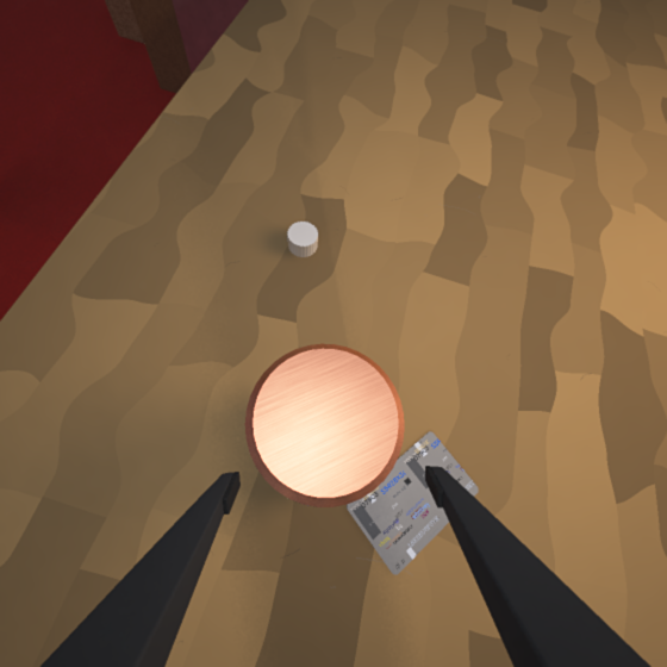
Q1. The spot at (428, 122) is further than the card at (407, 504) by how much?
A1. 159 mm

Q2. The spot at (38, 517) is further than the can at (324, 425) by how much?
A2. 68 mm

Q3. The cap at (303, 238) is further than the spot at (281, 465) by how much?
A3. 158 mm

Q4. The spot at (604, 263) is further than the spot at (135, 281) by how much?
A4. 58 mm

